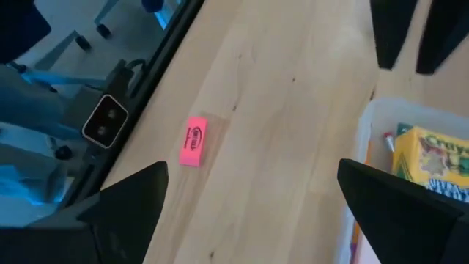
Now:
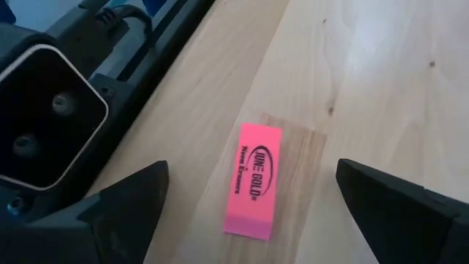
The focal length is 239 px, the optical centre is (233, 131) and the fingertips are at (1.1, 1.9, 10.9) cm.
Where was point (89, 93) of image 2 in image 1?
[120, 108]
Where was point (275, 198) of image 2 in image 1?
[201, 149]
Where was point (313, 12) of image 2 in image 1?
[234, 50]
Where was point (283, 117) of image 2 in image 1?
[211, 112]
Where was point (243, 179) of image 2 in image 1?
[188, 142]
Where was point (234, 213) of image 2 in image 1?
[183, 156]
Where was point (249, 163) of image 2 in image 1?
[191, 135]
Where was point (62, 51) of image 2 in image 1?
[111, 94]
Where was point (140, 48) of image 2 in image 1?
[140, 79]
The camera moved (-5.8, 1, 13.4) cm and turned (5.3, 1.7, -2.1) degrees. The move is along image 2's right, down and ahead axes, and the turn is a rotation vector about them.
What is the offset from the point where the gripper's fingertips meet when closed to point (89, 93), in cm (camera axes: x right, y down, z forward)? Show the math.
Same point in image 1: (120, 108)
Lens distortion: small
With the camera's turn undone = (120, 108) rotated by (-5.3, -1.7, 2.1) degrees = (112, 126)
Parallax in y = 126 - 93 = 33 px
Pixels from centre = 126 - 131 = -5 px
Depth = (focal length * move down - pixels from centre * move ahead) / parallax = (239 * 1 - (-5) * 13.4) / 33 = (239 - (-67)) / 33 = 306 / 33 = 9.3 cm
Right of the camera = (x - centre x) * depth / focal length = (89 - 233) * 9.3 / 239 = -5.6 cm
Down from the camera = (y - centre y) * depth / focal length = (93 - 131) * 9.3 / 239 = -1.5 cm
Offset = (right, down, depth) - fingertips = (-5.6, -1.5, 9.3) - (1.1, 1.9, 10.9) = (-6.7, -3.4, -1.6) cm
Would closing now pinch that exact spot? no
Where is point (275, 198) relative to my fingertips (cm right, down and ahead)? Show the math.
Same point in image 1: (201, 149)
Lens distortion: small
With the camera's turn undone = (201, 149) rotated by (-5.3, -1.7, 2.1) degrees = (192, 170)
Parallax in x = 192 - 275 = -83 px
Pixels from centre = 192 - 233 = -41 px
Depth = (focal length * move right - pixels from centre * move ahead) / parallax = (239 * (-5.8) - (-41) * 13.4) / (-83) = (-1386.2 - (-549.4)) / (-83) = -836.8 / (-83) = 10.1 cm
Right of the camera = (x - centre x) * depth / focal length = (275 - 233) * 10.1 / 239 = 1.8 cm
Down from the camera = (y - centre y) * depth / focal length = (198 - 131) * 10.1 / 239 = 2.8 cm
Offset = (right, down, depth) - fingertips = (1.8, 2.8, 10.1) - (1.1, 1.9, 10.9) = (0.7, 0.9, -0.8) cm
Would closing now pinch that exact spot? yes
